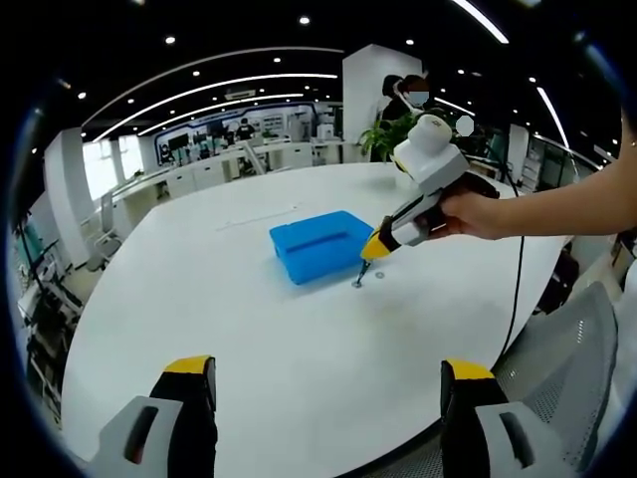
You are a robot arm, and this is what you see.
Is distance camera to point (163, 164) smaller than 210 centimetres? no
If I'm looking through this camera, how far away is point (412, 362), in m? roughly 0.215 metres
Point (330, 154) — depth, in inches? roughly 143.8 inches
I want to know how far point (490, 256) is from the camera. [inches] roughly 15.1 inches
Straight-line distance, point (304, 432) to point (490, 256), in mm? roughly 492 millimetres
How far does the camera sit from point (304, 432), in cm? roughly 15.4 centimetres
